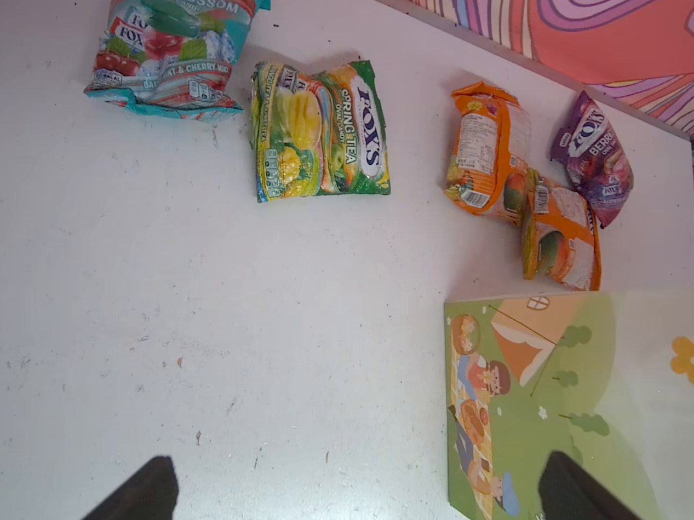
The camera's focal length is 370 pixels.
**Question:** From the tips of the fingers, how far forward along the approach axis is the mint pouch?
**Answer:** 299 mm.

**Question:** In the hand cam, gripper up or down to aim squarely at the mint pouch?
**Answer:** Up.

